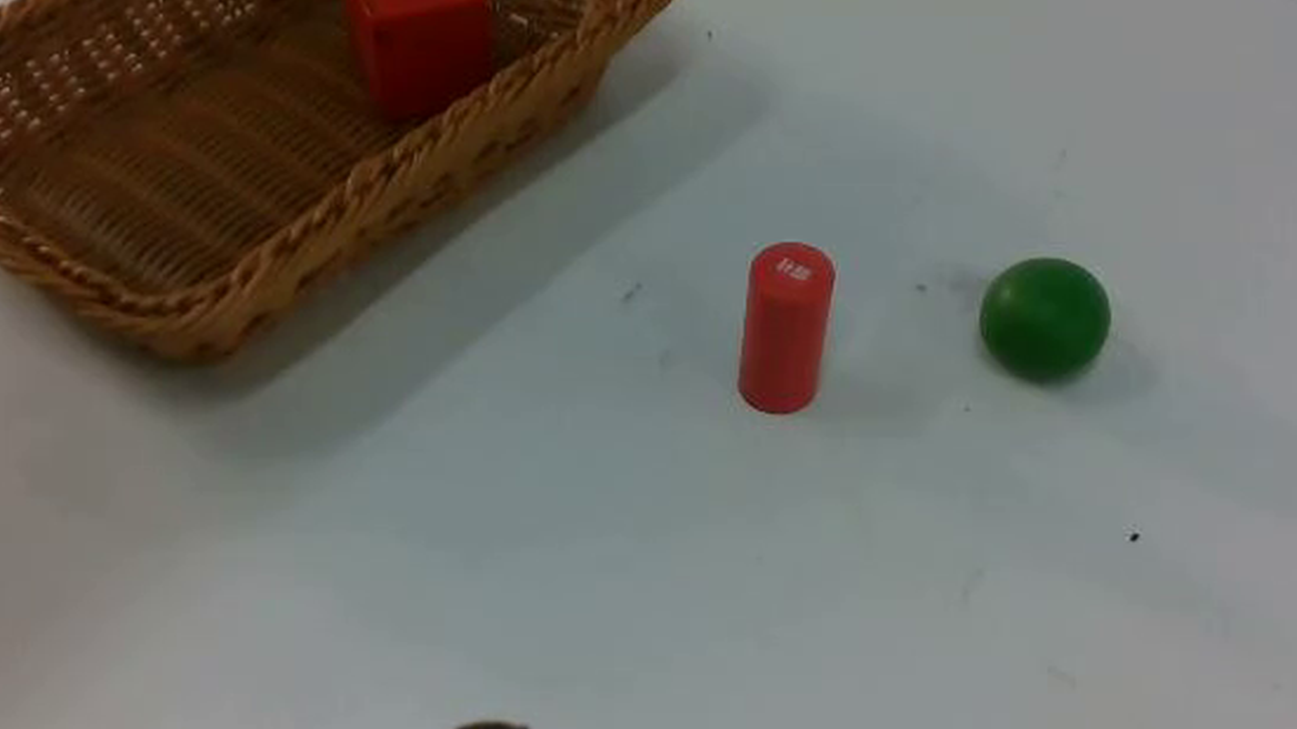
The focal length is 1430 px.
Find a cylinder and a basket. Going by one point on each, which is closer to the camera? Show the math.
Cylinder: at (792, 281), depth ≈ 47.5 cm
Basket: at (158, 139), depth ≈ 60.3 cm
Compare the depths: 47.5 < 60.3
Closer: cylinder
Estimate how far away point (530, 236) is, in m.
0.58
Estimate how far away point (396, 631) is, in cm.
45.5
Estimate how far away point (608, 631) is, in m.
0.46
